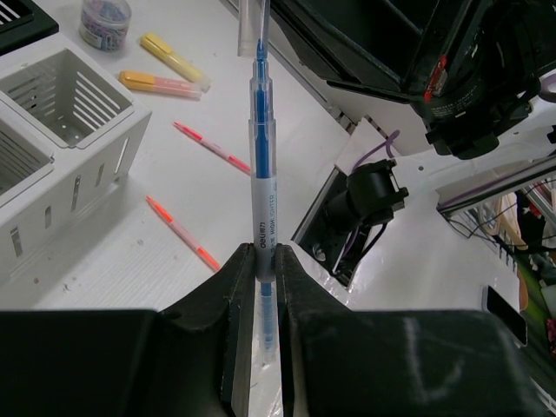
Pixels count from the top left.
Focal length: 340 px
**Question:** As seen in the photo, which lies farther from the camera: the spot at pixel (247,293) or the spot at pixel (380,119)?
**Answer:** spot at pixel (380,119)

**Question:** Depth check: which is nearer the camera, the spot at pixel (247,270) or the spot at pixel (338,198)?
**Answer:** spot at pixel (247,270)

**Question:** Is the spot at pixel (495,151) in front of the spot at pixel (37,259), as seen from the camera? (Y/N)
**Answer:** N.

